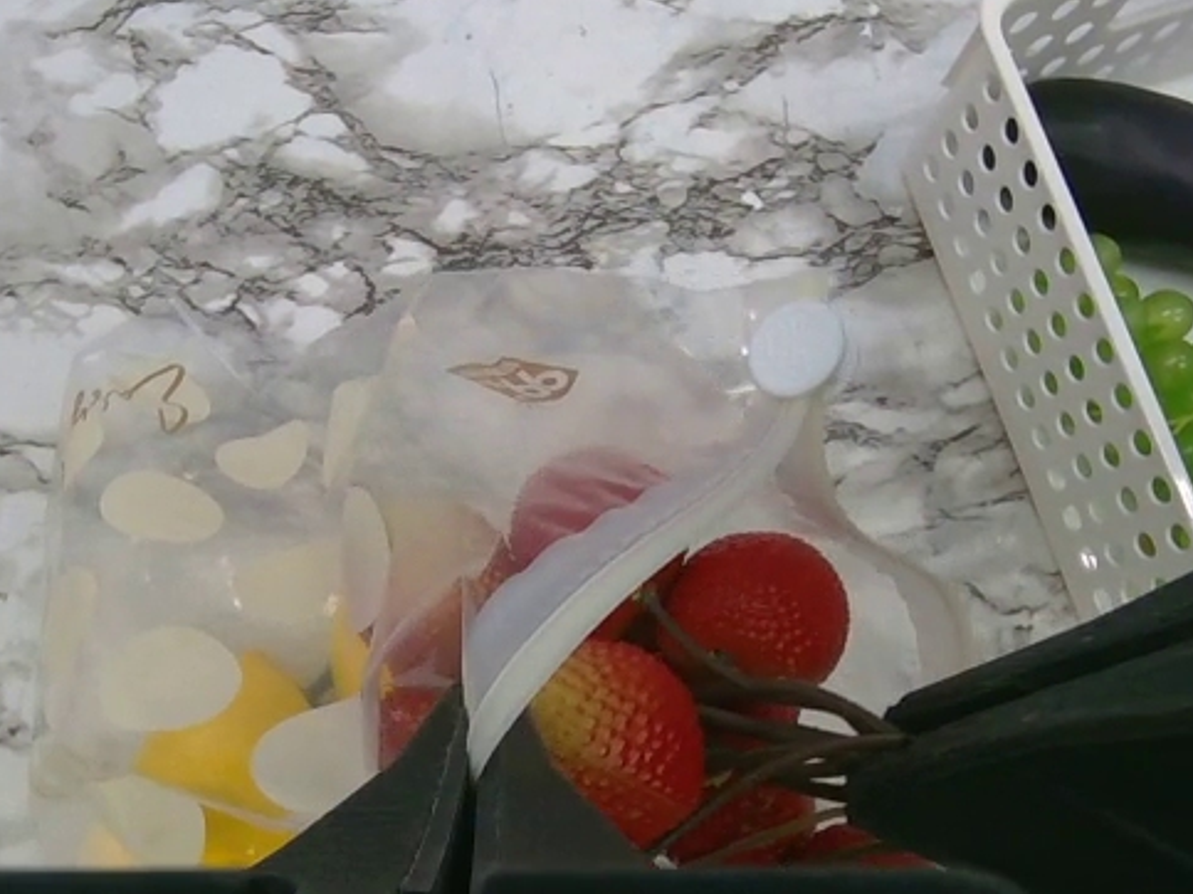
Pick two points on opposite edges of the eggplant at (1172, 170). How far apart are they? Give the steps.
Actual size: about 4.7 cm
Endpoints: (1159, 244), (1185, 101)
Size in the image = sqrt((1185 - 1159)^2 + (244 - 101)^2) = 145 px
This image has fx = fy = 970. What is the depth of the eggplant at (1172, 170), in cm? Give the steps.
Distance from the camera = focal length * actual size / size in the image = 970 * 4.7 / 145 = 31.4 cm
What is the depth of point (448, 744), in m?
0.115
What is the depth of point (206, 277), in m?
0.354
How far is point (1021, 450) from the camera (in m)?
0.348
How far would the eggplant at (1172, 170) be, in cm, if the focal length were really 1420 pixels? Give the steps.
Distance from the camera = focal length * actual size / size in the image = 1420 * 4.7 / 145 = 46.0 cm
